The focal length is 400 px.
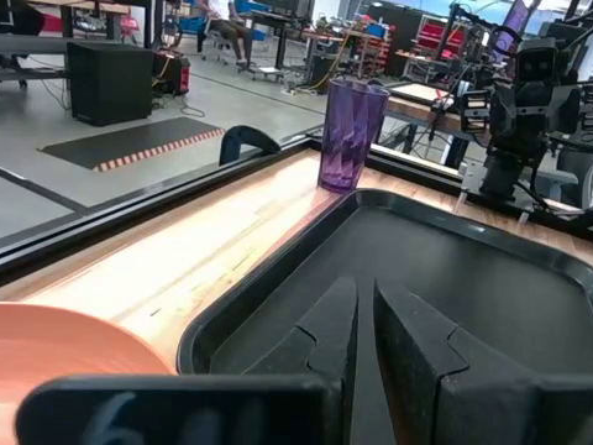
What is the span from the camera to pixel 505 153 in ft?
2.170

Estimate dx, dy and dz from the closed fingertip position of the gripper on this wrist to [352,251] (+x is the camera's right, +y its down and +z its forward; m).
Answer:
(0.046, 0.014, 0.356)

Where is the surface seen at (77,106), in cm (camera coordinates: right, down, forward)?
(-157.7, -83.5, 303.6)

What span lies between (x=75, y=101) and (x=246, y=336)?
3.260m

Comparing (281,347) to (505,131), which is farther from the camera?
(505,131)

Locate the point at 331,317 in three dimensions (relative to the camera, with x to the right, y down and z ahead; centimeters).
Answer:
(0.7, 1.9, 7.9)

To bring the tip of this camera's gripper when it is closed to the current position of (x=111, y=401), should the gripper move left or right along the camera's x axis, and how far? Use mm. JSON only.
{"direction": "left", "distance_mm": 36}

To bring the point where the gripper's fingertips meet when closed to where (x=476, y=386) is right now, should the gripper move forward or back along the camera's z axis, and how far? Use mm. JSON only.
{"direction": "back", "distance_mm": 59}

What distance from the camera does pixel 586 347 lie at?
368 millimetres

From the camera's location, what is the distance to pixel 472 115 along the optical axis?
1.736ft

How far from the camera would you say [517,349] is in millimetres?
351

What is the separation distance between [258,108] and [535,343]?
4035 millimetres

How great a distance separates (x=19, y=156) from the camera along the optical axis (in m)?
2.447

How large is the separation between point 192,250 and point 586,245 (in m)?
0.604

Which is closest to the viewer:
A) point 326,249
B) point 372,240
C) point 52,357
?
point 52,357

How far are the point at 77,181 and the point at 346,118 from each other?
2.123 meters

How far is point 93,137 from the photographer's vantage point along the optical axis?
9.480 ft

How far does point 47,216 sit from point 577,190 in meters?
2.408

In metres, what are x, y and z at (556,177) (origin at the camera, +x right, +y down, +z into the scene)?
(1.186, -0.207, 1.719)

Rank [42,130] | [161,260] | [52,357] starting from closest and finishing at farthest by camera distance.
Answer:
[52,357], [161,260], [42,130]

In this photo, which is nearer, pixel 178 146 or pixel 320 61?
pixel 178 146

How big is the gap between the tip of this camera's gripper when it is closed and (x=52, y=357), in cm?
24.0

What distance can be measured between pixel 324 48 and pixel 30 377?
497.2 cm

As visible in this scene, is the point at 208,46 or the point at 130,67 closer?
the point at 130,67

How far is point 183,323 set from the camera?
32.3 centimetres

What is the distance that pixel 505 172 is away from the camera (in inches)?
26.24

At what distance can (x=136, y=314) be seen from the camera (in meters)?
0.324
